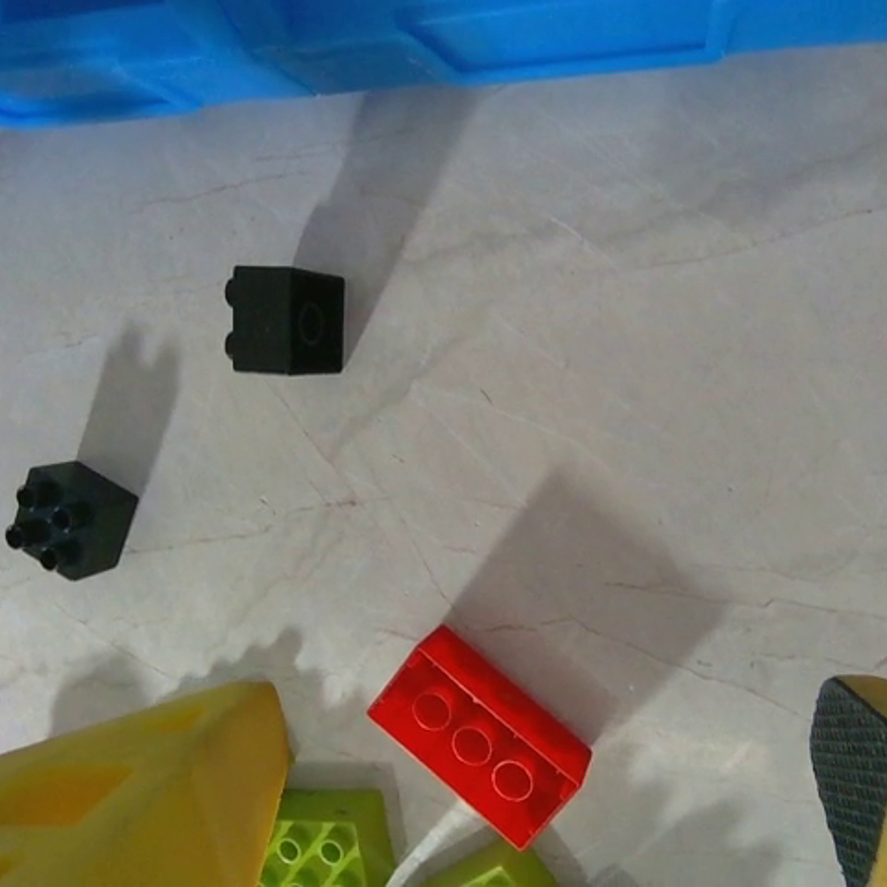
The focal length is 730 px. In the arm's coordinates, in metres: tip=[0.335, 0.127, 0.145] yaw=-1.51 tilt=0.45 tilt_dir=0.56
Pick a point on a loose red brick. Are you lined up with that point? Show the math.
Loose red brick: at (479, 738)
Spot straight below the gripper: (647, 531)
Error right in the picture ≈ -0.050 m
Error up in the picture ≈ -0.062 m
Picture right, in the arm's axes = (cos(yaw), sin(yaw)) = (cos(-1.51), sin(-1.51)) = (0.061, -0.998)
Picture up, in the arm's axes = (-sin(yaw), cos(yaw)) = (0.998, 0.061)
Move = error right * picture right + error up * picture up = -0.050 * (0.061, -0.998) + (-0.062) * (0.998, 0.061) = (-0.065, 0.046) m
New position = tip + move = (0.335, 0.127) + (-0.065, 0.046) = (0.270, 0.173) m
Length of the move = sqrt((-0.065)^2 + 0.046^2) = 0.080 m
Lined up (within 0.02 m)? 0.080 >= 0.02, so no
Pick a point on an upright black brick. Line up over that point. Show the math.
Upright black brick: at (71, 520)
Spot straight below the gripper: (647, 531)
Error right in the picture ≈ -0.195 m
Error up in the picture ≈ 0.003 m
Picture right, in the arm's axes = (cos(yaw), sin(yaw)) = (cos(-1.51), sin(-1.51)) = (0.061, -0.998)
Picture up, in the arm's axes = (-sin(yaw), cos(yaw)) = (0.998, 0.061)
Move = error right * picture right + error up * picture up = -0.195 * (0.061, -0.998) + 0.003 * (0.998, 0.061) = (-0.009, 0.195) m
New position = tip + move = (0.335, 0.127) + (-0.009, 0.195) = (0.326, 0.322) m
Length of the move = sqrt((-0.009)^2 + 0.195^2) = 0.195 m
Lined up before the move (within 0.02 m)? 0.195 >= 0.02, so no
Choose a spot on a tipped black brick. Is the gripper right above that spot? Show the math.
Tipped black brick: at (289, 320)
Spot straight below the gripper: (647, 531)
Error right in the picture ≈ -0.099 m
Error up in the picture ≈ 0.065 m
Picture right, in the arm's axes = (cos(yaw), sin(yaw)) = (cos(-1.51), sin(-1.51)) = (0.061, -0.998)
Picture up, in the arm's axes = (-sin(yaw), cos(yaw)) = (0.998, 0.061)
Move = error right * picture right + error up * picture up = -0.099 * (0.061, -0.998) + 0.065 * (0.998, 0.061) = (0.059, 0.103) m
New position = tip + move = (0.335, 0.127) + (0.059, 0.103) = (0.394, 0.230) m
Length of the move = sqrt(0.059^2 + 0.103^2) = 0.119 m
Lined up (within 0.02 m)? 0.119 >= 0.02, so no
